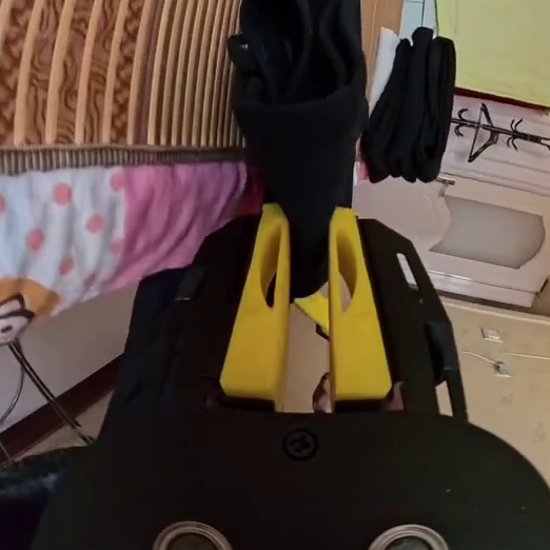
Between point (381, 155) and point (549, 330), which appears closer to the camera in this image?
point (381, 155)

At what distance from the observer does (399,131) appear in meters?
0.73

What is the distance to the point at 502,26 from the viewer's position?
51.77 inches

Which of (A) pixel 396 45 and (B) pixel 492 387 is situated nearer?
(A) pixel 396 45

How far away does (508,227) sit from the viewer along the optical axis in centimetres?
221.8

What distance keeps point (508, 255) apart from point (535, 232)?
361 millimetres

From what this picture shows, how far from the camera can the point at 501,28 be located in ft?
4.35

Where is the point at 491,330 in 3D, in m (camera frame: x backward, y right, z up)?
(-1.501, 1.281, -0.397)

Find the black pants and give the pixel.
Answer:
(298, 119)

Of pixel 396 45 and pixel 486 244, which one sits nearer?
pixel 396 45

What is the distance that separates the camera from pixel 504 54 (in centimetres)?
142.7

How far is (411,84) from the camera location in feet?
2.21

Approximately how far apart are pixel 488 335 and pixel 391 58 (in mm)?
1572

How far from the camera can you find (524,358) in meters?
1.23

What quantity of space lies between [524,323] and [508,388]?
72.2 cm

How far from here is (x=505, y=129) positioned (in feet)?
6.15

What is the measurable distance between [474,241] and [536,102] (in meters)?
1.42

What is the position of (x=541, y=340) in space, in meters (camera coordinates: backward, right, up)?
(-1.334, 1.561, -0.493)

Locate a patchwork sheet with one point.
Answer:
(3, 254)
